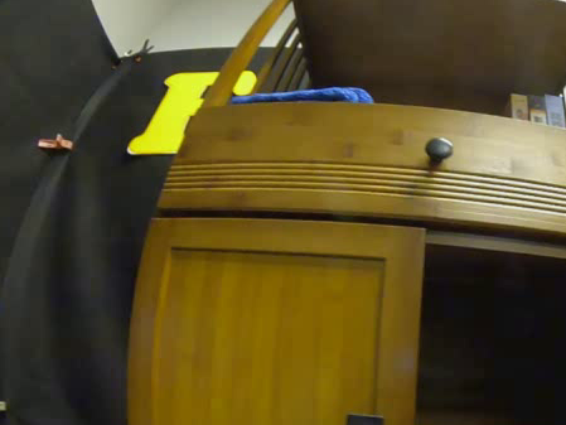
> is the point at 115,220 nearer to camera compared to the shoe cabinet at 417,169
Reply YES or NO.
NO
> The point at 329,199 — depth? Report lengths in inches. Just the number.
15.0
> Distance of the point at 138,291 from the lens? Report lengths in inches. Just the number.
15.2
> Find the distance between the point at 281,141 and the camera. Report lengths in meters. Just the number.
0.428
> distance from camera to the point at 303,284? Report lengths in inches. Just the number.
14.0
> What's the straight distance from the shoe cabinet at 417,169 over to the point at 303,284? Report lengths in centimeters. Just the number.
16.4
